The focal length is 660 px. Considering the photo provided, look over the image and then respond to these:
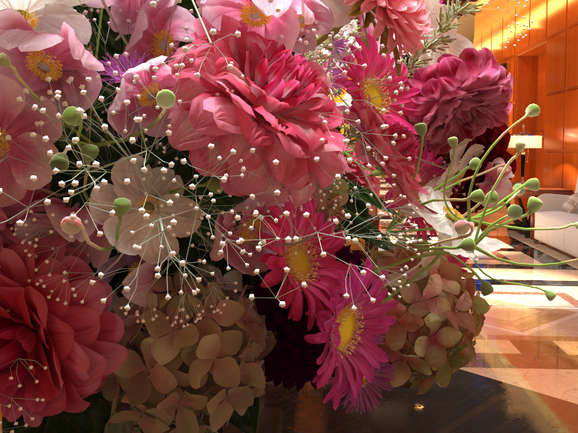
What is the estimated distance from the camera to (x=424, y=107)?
507mm

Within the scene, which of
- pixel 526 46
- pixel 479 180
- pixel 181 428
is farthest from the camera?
pixel 526 46

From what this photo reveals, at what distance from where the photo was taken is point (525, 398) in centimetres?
87

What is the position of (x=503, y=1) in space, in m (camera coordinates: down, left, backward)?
(-3.85, -3.85, -11.57)

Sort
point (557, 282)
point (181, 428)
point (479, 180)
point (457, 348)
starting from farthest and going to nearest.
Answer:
point (557, 282) > point (479, 180) > point (457, 348) > point (181, 428)

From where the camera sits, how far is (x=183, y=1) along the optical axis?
0.44 metres

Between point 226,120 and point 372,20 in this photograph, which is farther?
point 372,20

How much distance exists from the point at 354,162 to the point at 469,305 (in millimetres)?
313

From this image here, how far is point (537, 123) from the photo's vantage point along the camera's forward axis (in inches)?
425

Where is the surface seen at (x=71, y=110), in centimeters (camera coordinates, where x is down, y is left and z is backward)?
(-5, 10, -32)

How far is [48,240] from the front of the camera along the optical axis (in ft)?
1.32

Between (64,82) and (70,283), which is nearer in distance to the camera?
(64,82)

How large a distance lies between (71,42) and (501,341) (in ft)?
3.18

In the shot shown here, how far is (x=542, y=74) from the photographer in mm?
10509

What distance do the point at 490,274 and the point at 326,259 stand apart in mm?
5516

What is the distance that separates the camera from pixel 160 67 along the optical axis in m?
0.35

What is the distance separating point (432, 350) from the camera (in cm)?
50

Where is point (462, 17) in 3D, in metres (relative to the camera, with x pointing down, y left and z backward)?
(-4.68, -4.10, -15.23)

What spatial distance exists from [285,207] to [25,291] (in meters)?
0.16

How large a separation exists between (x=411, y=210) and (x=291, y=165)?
0.50ft

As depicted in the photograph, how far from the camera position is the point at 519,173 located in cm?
1096

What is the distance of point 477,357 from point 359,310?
675 millimetres

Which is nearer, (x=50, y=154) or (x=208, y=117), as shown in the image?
(x=50, y=154)
